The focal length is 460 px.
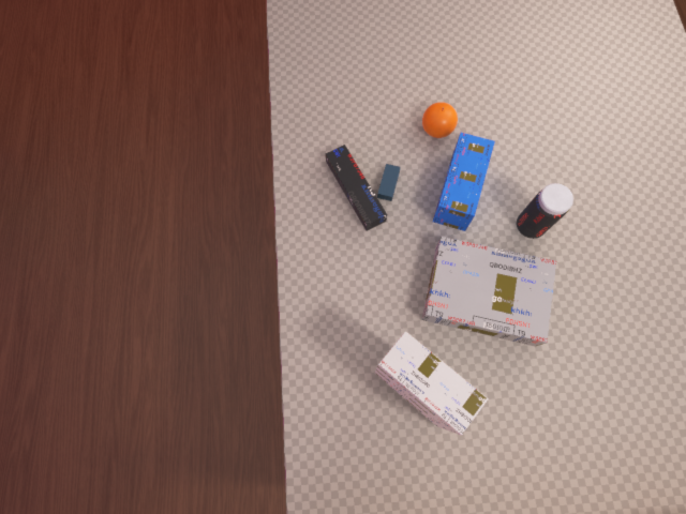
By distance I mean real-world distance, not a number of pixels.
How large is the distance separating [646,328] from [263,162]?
145.8cm

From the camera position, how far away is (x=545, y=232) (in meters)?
0.90

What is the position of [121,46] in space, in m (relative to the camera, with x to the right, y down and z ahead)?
(-1.007, -0.958, 2.089)

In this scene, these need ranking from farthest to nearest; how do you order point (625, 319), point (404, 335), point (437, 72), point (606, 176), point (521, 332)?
point (437, 72), point (606, 176), point (625, 319), point (521, 332), point (404, 335)

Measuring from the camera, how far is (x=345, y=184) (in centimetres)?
92.8

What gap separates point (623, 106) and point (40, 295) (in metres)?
1.98

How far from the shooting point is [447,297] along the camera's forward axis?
0.83 m

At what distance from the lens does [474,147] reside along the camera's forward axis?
35.07 inches

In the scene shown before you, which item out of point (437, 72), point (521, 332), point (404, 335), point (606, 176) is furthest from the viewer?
point (437, 72)

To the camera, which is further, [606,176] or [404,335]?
[606,176]

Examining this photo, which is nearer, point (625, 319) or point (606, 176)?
point (625, 319)

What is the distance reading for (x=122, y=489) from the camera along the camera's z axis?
1.54 metres

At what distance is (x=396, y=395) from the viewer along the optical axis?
0.84 m

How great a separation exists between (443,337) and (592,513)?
1.222 ft

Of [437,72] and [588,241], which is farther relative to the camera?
[437,72]

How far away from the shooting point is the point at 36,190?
188.7cm

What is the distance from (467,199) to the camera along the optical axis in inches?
33.81

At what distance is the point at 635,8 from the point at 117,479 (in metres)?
2.02

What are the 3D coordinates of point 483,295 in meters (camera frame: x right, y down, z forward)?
(0.254, 0.069, 0.827)

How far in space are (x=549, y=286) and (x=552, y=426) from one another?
24.8cm

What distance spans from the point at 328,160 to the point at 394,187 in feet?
0.49

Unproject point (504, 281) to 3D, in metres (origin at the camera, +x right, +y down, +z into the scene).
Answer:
(0.293, 0.044, 0.833)

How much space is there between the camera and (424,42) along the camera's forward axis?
3.511 feet
